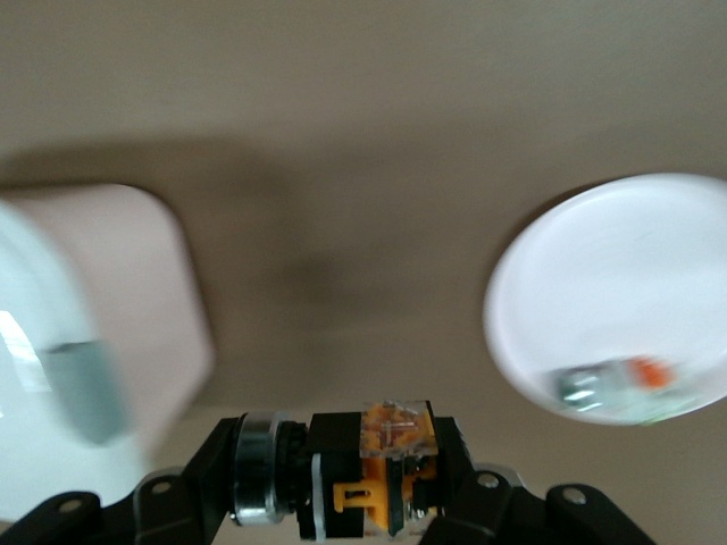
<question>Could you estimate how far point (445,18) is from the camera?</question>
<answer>The depth is 0.271 m.</answer>
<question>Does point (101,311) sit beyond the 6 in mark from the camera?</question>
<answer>yes</answer>
